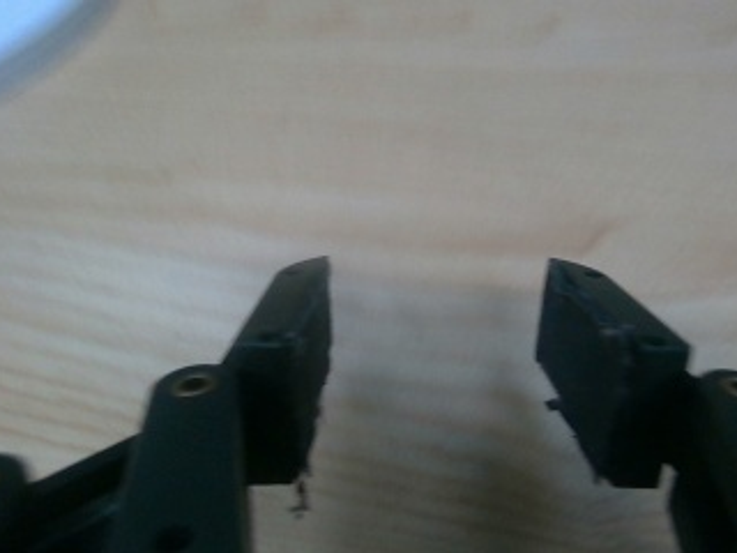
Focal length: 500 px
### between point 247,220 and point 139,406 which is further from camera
Point 247,220

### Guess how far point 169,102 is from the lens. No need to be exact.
About 20 cm

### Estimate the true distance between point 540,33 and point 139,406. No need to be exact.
About 21 cm

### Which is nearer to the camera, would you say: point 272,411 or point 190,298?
Point 272,411

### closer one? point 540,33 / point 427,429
Point 427,429

